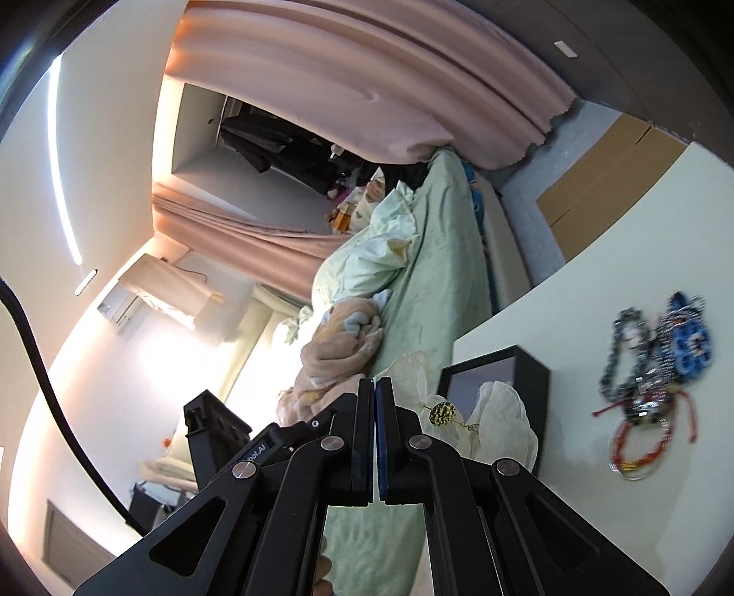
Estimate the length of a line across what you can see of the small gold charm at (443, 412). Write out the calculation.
True size ≈ 1.5 cm
Opposite edges: (429, 420), (455, 407)
Size in the image = √((455 - 429)² + (420 - 407)²) = 29 px
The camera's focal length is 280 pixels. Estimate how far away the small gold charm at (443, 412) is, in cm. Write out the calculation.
Distance = focal length × true size / size in the image = 280 × 1.5 / 29 = 14.5 cm
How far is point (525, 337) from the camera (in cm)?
27.5
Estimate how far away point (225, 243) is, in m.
2.120
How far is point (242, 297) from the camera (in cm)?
242.5
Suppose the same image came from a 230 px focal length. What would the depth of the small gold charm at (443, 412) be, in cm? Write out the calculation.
Distance = focal length × true size / size in the image = 230 × 1.5 / 29 = 11.9 cm
